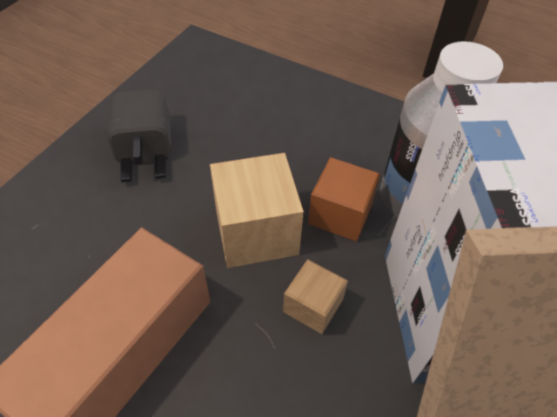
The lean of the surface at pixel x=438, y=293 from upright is 0 deg.
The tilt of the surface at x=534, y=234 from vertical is 72 deg.
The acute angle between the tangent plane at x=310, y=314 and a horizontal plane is 90 deg.
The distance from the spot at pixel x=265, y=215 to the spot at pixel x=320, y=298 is 2.0 in.
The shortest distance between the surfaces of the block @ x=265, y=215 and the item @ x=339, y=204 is 0.4 in.
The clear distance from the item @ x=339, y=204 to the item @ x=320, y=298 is 1.4 in.
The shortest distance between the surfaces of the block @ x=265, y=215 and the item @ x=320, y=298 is 0.7 in.
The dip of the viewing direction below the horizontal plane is 53 deg.
